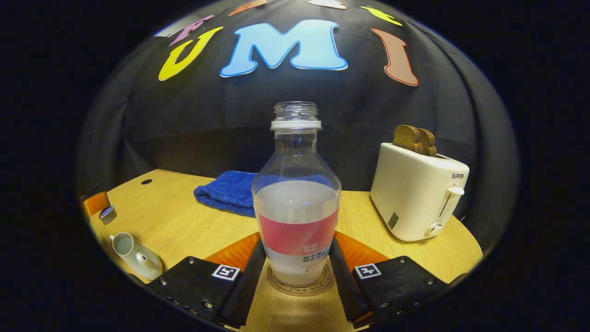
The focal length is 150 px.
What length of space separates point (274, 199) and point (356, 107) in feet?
1.147

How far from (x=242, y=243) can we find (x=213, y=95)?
1.416 feet

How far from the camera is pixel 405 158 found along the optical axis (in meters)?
0.183

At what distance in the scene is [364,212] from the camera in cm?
27.4

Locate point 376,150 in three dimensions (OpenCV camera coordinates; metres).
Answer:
(0.211, -0.060, 0.340)

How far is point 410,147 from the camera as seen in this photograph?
19.5cm

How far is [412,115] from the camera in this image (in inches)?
11.68

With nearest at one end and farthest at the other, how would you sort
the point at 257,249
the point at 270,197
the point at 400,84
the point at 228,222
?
the point at 270,197, the point at 257,249, the point at 228,222, the point at 400,84

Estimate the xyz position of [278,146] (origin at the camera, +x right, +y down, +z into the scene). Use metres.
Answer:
(-0.010, -0.014, 0.077)

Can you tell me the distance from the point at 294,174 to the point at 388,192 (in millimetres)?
244

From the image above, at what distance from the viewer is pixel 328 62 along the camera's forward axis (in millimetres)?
276

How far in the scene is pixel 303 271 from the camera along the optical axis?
87 millimetres

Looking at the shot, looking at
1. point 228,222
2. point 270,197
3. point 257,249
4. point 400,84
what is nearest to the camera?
point 270,197

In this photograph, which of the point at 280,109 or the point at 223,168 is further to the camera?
the point at 223,168

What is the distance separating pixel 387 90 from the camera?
0.937ft

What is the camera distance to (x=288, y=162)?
75 millimetres

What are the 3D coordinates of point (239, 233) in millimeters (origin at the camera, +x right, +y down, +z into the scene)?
(-92, 117, 207)

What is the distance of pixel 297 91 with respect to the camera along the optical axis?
31.0cm

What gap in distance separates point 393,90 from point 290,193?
44.1cm

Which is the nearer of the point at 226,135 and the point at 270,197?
the point at 270,197

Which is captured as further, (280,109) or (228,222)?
(228,222)

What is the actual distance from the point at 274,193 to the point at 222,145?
1.244 feet

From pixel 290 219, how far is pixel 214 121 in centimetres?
41.3
